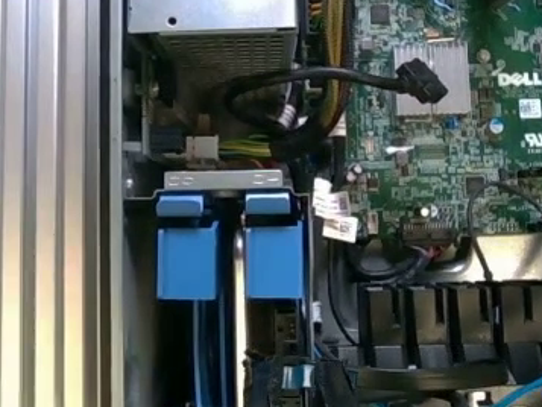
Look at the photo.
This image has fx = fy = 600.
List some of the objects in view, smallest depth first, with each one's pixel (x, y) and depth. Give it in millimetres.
- black power cable connector: [419, 81]; 284 mm
- silver heatsink: [448, 61]; 346 mm

